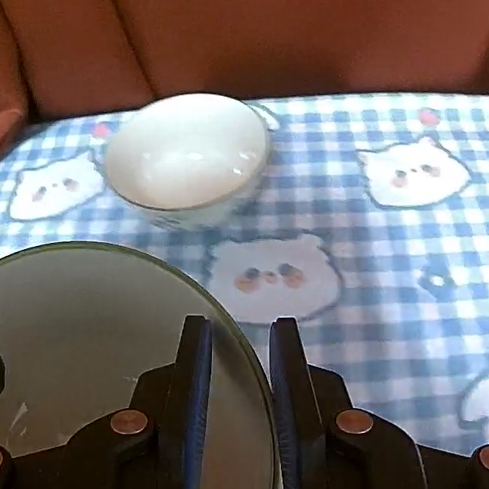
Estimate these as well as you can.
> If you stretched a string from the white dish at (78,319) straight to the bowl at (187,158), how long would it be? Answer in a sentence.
Taking depth into account, the white dish at (78,319) and the bowl at (187,158) are 26.1 centimeters apart.
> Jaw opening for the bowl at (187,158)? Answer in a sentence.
A gripper closing on the bowl at (187,158) needs an opening of about 11.8 centimeters.
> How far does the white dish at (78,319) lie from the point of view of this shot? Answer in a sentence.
The camera is separated from the white dish at (78,319) by 13.8 centimeters.
